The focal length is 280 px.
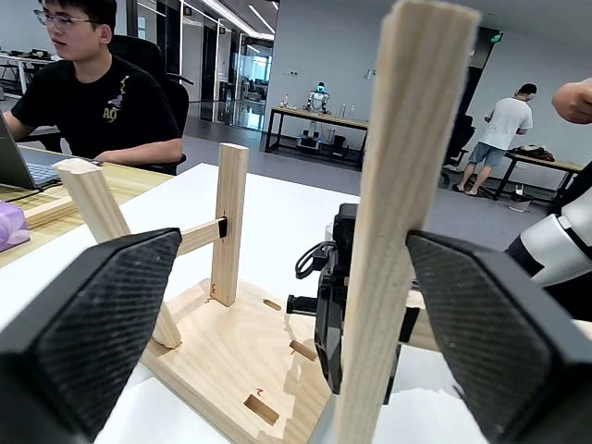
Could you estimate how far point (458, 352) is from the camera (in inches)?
2.60

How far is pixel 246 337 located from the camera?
1.178 feet

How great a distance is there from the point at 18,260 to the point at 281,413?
458mm

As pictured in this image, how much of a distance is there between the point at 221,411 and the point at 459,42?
1.066ft

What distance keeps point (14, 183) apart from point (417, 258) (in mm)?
855

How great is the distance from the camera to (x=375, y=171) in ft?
0.308

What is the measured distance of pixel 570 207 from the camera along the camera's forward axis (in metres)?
0.291

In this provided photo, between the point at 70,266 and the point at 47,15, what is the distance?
1208 mm

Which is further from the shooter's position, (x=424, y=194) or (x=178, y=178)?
(x=178, y=178)

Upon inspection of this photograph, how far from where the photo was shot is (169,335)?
314 millimetres

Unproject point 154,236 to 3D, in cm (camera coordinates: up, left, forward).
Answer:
(-0.2, 4.4, 8.7)

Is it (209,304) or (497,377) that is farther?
(209,304)

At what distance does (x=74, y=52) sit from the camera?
880 mm

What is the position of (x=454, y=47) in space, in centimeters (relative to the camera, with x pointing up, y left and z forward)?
(5.0, -4.4, 7.7)

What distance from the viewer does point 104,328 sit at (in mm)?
60

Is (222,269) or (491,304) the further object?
(222,269)

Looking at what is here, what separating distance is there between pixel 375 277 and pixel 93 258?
0.329 feet

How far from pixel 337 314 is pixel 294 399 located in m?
0.154

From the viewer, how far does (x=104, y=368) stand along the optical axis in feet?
0.197

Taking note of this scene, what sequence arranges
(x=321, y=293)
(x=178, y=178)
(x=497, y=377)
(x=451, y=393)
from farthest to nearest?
(x=178, y=178)
(x=451, y=393)
(x=321, y=293)
(x=497, y=377)

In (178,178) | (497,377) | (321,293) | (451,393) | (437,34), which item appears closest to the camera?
(497,377)

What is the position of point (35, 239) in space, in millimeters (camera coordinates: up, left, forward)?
(-18, 449, 484)

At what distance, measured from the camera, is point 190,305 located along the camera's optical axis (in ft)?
1.267
